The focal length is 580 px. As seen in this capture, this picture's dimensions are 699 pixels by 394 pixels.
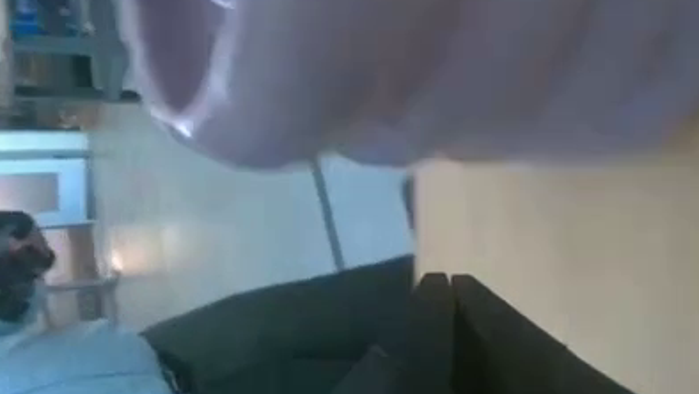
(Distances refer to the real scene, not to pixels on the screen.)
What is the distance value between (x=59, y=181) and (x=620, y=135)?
12.883ft

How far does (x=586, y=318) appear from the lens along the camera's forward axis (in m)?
0.155

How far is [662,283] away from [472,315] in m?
0.074

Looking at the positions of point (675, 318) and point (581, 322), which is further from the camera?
point (581, 322)

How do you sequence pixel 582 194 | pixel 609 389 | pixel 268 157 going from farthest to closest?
pixel 582 194 → pixel 268 157 → pixel 609 389

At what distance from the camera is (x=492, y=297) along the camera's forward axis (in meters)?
0.092

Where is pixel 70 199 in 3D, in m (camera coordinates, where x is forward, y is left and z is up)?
(3.669, 1.682, -0.018)

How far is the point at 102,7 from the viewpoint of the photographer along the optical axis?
3392 mm

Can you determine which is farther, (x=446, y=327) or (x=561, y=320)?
(x=561, y=320)

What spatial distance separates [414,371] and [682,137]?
0.100m

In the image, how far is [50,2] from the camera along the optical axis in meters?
3.304

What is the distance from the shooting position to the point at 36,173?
11.744ft

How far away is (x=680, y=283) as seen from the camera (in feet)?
0.425

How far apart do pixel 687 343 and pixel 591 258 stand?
0.033 metres

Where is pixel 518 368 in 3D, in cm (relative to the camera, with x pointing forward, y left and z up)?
(7.0, -2.1, -2.1)

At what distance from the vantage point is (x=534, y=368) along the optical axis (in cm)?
6.9

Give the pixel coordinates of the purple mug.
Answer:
(458, 11)

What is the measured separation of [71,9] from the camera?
11.002 ft
